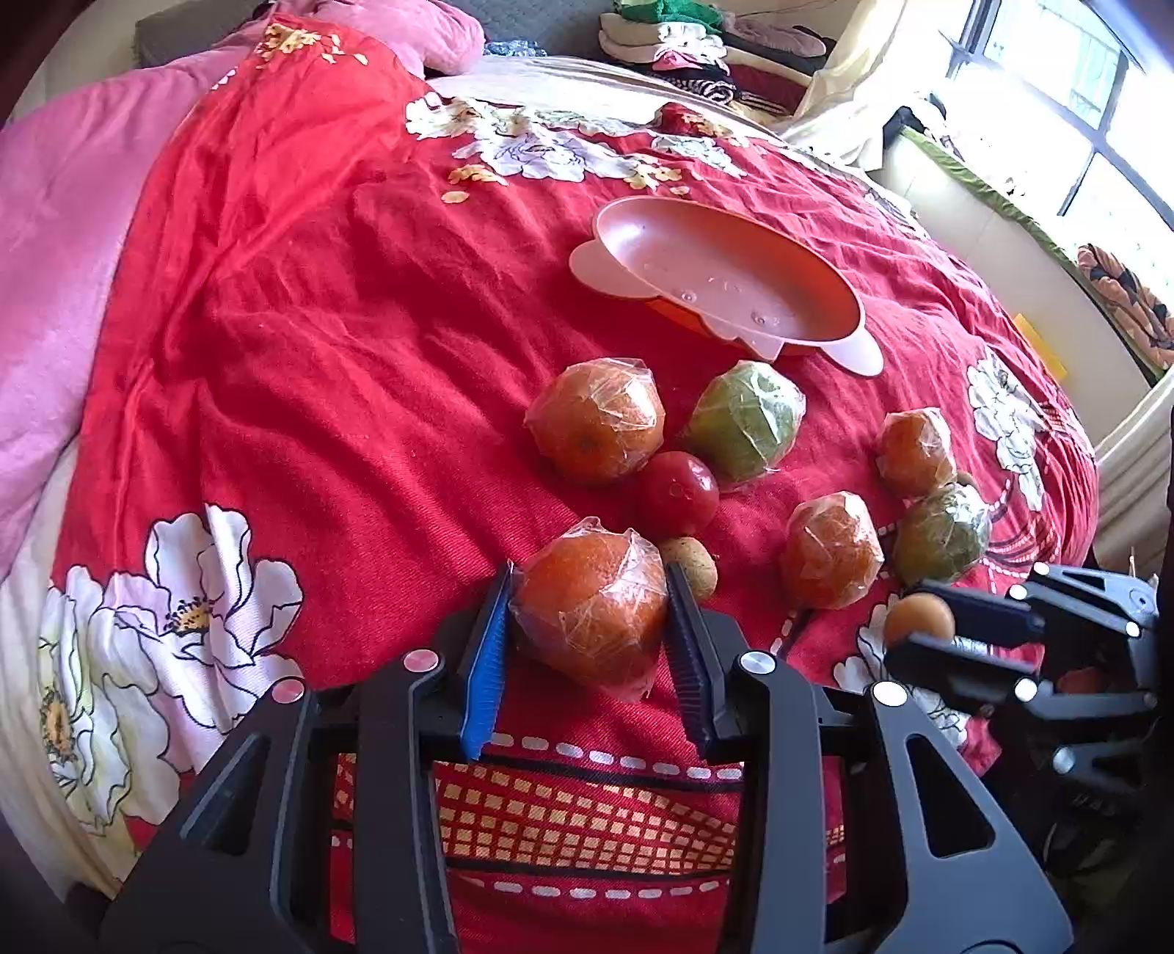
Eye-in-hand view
> Verify: width of the wrapped orange > 0.6 in?
A) No
B) Yes
B)
> Which has the lower depth value, the red flowered quilt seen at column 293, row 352 or the wrapped orange?
A) the wrapped orange
B) the red flowered quilt
A)
> How far apart, point to point, are the wrapped orange seen at column 591, row 613 and the pink oval dish seen at column 734, row 282?
A) 9 in
B) 2 in
C) 5 in
D) 3 in
A)
> Where along the depth axis is the wrapped green fruit, counting from the camera?
A) 6 in
B) 26 in
C) 54 in
D) 12 in
A)
> Of the red tomato and the pink oval dish, which is a longer way from the camera?
A) the pink oval dish
B) the red tomato
A)
